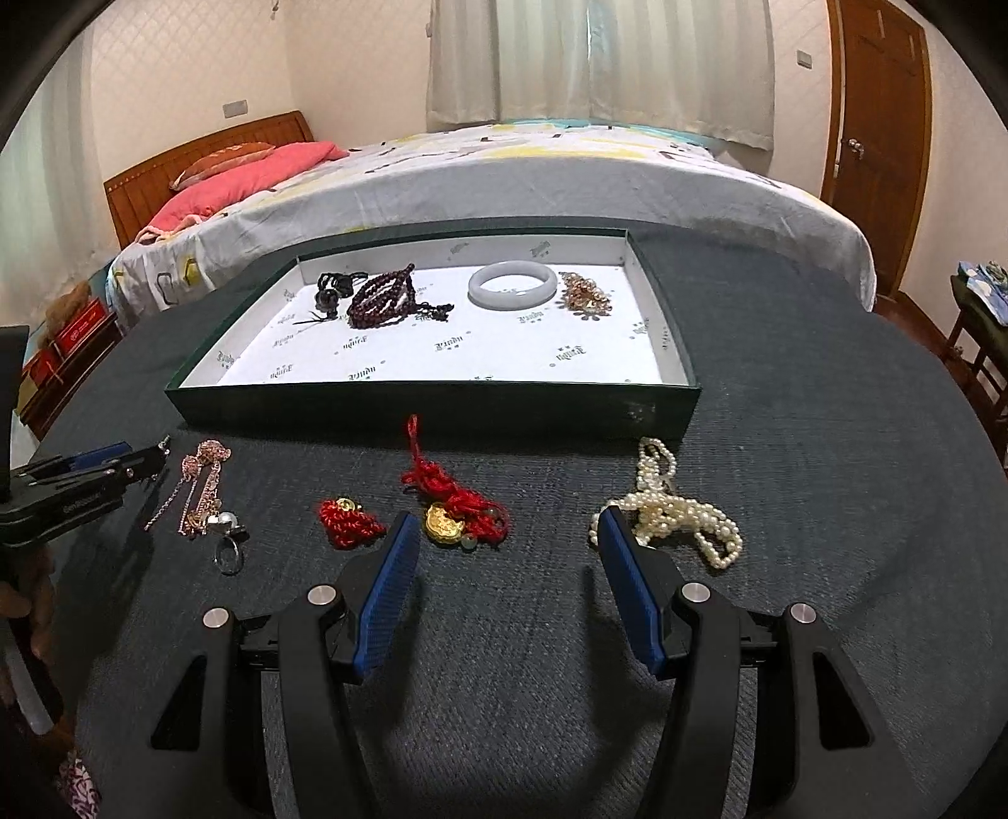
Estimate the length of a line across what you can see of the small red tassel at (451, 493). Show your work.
True span ≈ 5.2 cm
Endpoints: (410, 450), (499, 543)
Span in pixels = √((499 - 410)² + (543 - 450)²) = 129 px
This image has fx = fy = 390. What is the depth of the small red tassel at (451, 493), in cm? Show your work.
Depth = focal length · true span / span in pixels = 390 · 5.2 / 129 = 15.7 cm
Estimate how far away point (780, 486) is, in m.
0.149
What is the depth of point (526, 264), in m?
0.301
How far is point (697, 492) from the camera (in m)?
0.154
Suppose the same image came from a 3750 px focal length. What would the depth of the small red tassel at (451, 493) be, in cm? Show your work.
Depth = focal length · true span / span in pixels = 3750 · 5.2 / 129 = 151.2 cm
